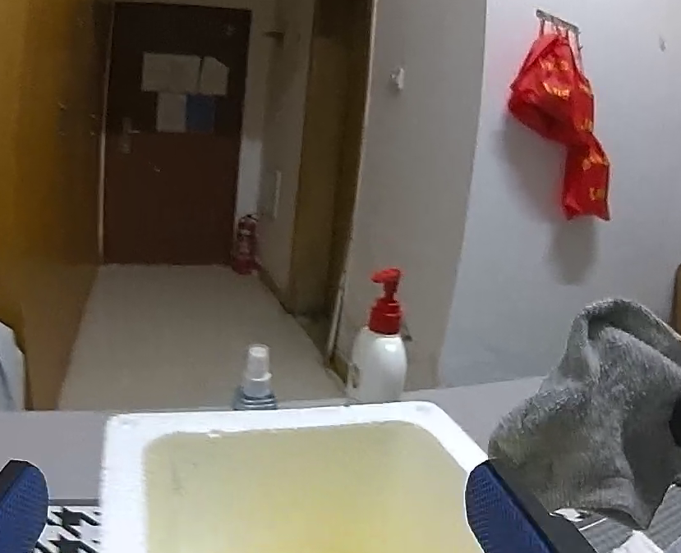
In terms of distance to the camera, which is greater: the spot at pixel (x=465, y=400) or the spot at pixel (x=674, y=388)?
Farther: the spot at pixel (x=465, y=400)
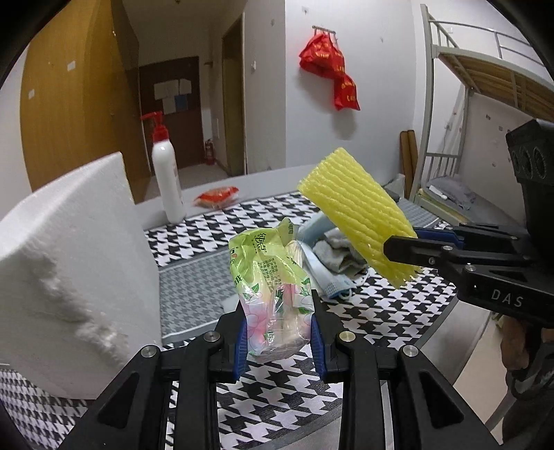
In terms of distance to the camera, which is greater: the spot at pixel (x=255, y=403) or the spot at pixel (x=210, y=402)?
Farther: the spot at pixel (x=255, y=403)
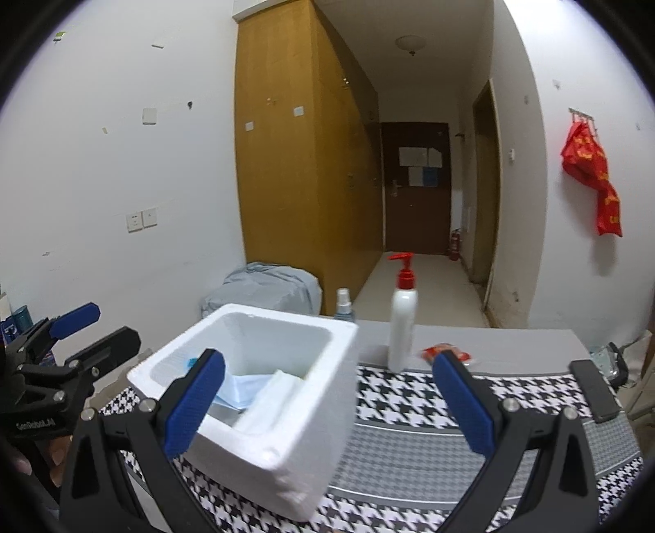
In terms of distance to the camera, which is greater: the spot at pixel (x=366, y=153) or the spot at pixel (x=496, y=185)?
Farther: the spot at pixel (x=366, y=153)
